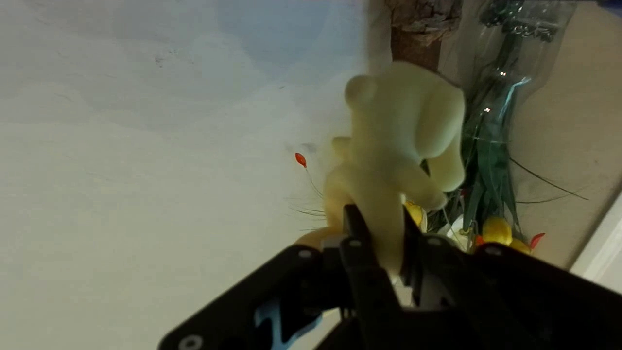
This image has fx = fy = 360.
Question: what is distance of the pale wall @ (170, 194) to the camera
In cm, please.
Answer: Around 47 cm.

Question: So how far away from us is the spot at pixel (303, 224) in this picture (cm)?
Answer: Looks like 62 cm.

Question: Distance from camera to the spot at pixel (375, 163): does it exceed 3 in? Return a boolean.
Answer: true

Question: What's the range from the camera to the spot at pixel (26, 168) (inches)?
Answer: 15 in.

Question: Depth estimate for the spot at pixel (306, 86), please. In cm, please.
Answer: About 49 cm.

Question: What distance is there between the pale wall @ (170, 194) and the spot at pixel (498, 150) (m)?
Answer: Close to 0.49 m.

